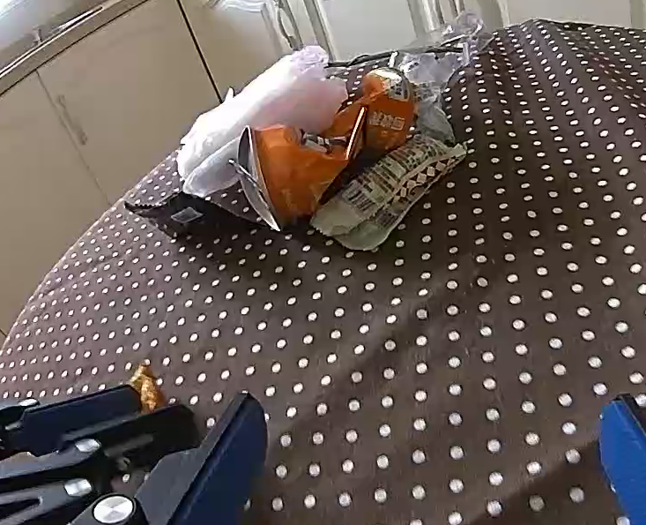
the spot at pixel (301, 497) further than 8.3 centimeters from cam Yes
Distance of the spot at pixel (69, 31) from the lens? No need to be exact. About 115 centimeters
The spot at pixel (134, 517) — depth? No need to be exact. About 8 centimeters
